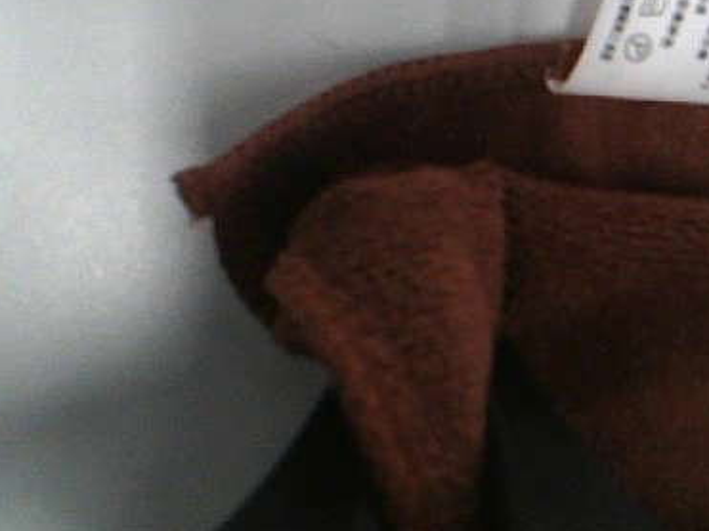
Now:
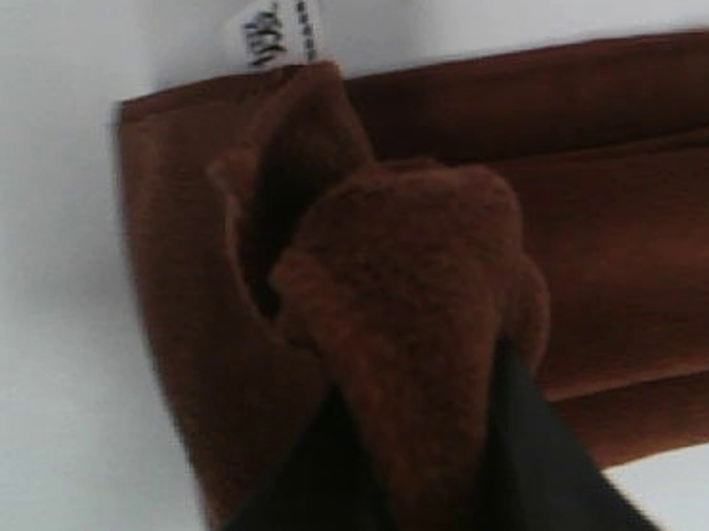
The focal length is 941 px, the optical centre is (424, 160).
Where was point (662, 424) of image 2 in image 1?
out of view
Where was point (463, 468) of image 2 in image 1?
on the gripper
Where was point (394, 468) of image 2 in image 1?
on the gripper
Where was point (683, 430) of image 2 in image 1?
out of view
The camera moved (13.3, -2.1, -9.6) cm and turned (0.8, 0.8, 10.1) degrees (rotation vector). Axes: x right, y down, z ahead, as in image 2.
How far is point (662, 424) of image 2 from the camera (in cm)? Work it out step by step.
In image 1: out of view, so can't triangulate
Depth by eye ≈ 24.9 cm
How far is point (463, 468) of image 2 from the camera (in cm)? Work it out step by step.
In image 1: it moves with the camera, so can't triangulate
Depth by eye ≈ 9.1 cm
